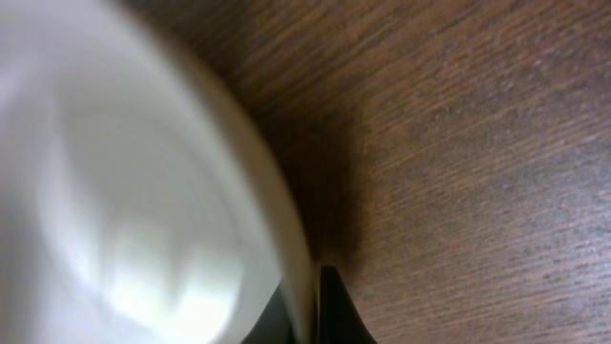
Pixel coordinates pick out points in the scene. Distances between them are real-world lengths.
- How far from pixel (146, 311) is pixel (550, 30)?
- roughly 168 mm
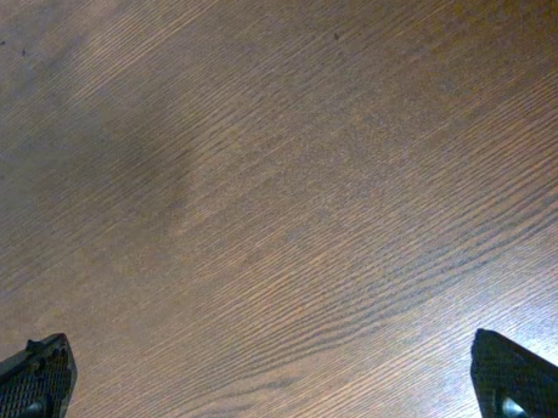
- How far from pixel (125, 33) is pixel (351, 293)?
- roughly 274 mm
